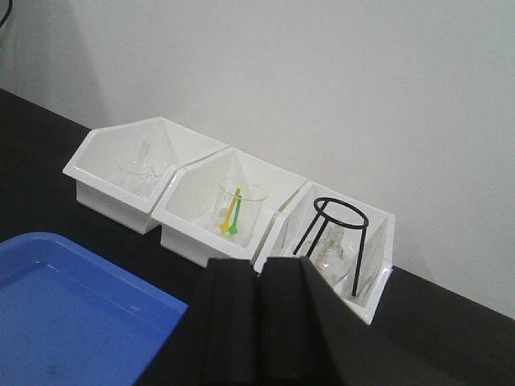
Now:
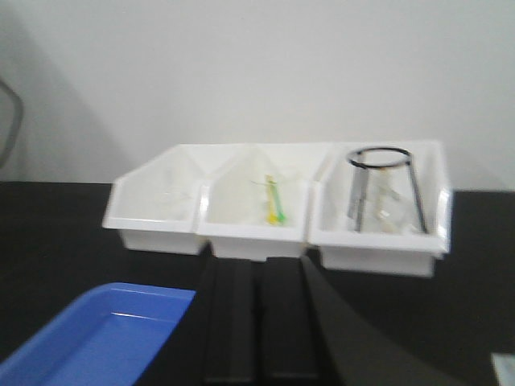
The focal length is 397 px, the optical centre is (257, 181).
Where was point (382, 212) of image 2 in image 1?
[324, 262]
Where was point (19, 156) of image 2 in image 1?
out of view
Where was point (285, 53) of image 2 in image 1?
[295, 81]
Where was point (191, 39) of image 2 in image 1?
[215, 28]
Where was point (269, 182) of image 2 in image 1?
[236, 195]
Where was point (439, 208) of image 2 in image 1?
[374, 278]
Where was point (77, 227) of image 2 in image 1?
[31, 159]
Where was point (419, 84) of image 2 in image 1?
[398, 159]
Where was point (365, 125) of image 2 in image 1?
[338, 174]
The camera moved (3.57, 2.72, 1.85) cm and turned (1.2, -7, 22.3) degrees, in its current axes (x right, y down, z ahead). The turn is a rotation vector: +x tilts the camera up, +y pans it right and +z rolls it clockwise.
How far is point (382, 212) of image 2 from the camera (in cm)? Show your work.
In image 1: (324, 262)
Lens distortion: small
Corrected for the turn = (324, 262) rotated by (-1.2, 7, -22.3) degrees = (403, 231)
Disparity in x = 403 − 382 = 21 px
Pixels from centre = 403 − 257 = 146 px
Depth = (focal length × move right − pixels from centre × move ahead) / disparity = (397 × 3.57 − 146 × 1.85) / 21 = (1417.29 − 270.1) / 21 = 1147.19 / 21 = 54.6 cm
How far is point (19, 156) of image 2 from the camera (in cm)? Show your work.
In image 1: out of view, so can't triangulate
Depth by eye ≈ 104.9 cm
